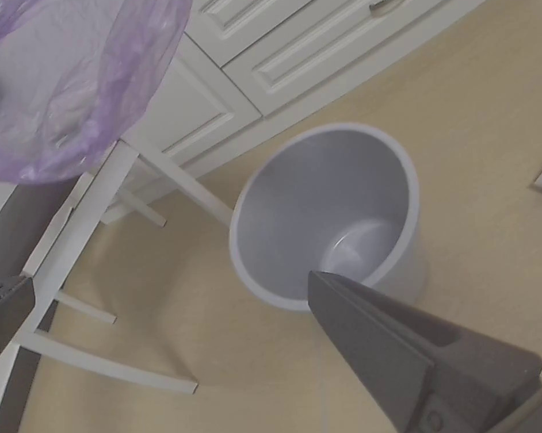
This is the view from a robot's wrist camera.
What distance is point (92, 295) from the camera at, in centimetres? Number only.
90.7

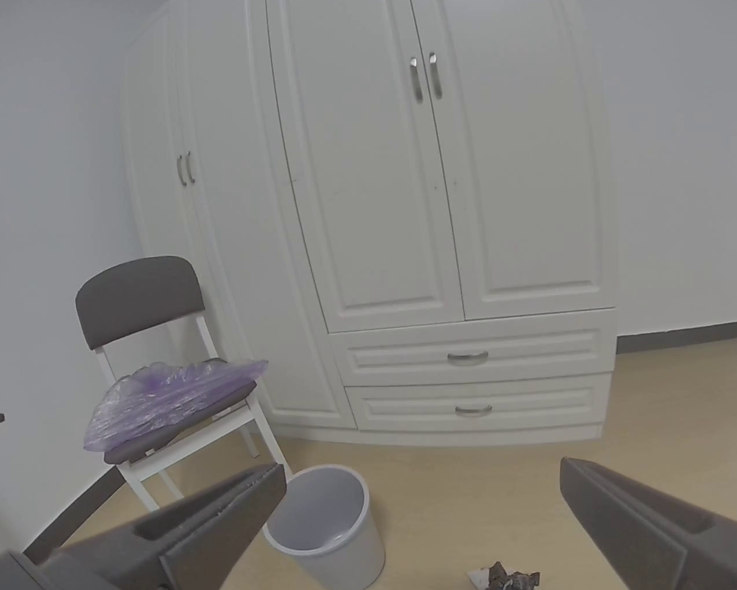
What distance is point (401, 507) from the camera at, in centimetres? Number only.
70.2

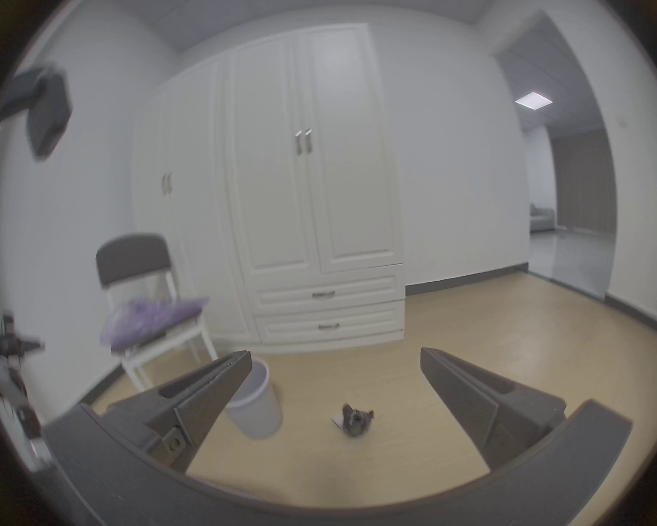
What distance is point (213, 275) from the camera at, in centimetres? Number only.
88.6

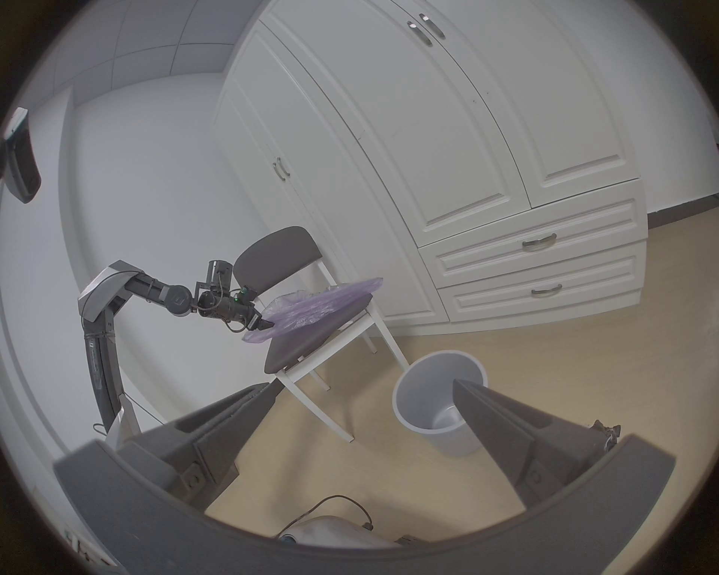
What distance is point (273, 116) from the camera at, in centimetres? Number only.
64.7

